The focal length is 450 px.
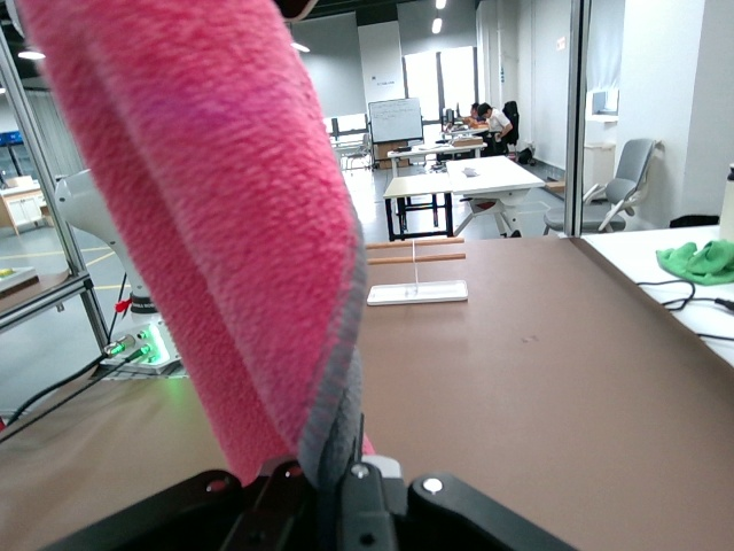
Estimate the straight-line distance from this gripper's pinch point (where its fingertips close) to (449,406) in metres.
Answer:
0.534

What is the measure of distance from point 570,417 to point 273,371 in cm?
59.9

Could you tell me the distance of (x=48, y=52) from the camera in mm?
117

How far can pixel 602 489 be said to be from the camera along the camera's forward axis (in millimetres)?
495

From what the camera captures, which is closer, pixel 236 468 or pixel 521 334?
pixel 236 468

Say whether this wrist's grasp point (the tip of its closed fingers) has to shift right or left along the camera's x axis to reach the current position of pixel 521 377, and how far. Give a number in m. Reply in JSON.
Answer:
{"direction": "right", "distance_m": 0.254}

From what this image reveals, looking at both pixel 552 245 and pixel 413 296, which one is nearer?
pixel 413 296

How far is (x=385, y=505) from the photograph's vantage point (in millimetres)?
104

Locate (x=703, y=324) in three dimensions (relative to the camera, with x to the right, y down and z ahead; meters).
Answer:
(0.610, 0.086, 0.803)

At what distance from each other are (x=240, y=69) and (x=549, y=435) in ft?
1.965

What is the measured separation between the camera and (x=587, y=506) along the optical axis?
0.476 metres

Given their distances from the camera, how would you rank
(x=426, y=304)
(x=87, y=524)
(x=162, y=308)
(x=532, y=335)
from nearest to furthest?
(x=162, y=308)
(x=87, y=524)
(x=532, y=335)
(x=426, y=304)

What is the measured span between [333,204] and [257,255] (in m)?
0.026

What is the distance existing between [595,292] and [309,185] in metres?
0.999

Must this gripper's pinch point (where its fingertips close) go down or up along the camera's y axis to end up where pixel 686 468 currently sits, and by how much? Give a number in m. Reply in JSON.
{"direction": "down", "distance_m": 0.161}

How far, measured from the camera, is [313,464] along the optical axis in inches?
4.82

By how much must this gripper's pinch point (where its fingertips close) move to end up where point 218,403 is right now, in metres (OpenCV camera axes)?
(-0.040, -0.017, -0.015)

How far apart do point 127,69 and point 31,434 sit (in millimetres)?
839

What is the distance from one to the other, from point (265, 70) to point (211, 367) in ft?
0.306

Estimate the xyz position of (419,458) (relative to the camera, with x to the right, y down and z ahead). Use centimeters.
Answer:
(6.4, 23.4, 57.2)

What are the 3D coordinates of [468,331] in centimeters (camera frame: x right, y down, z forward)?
(19.5, 10.6, 87.8)

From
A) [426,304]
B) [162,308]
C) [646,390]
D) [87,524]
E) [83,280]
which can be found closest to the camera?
[162,308]

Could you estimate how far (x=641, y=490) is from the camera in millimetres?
487

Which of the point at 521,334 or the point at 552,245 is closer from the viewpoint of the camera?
the point at 521,334

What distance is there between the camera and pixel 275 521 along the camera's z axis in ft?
0.298

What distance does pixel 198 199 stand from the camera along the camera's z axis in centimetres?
12.0

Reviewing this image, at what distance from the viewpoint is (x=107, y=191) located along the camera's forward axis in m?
0.130
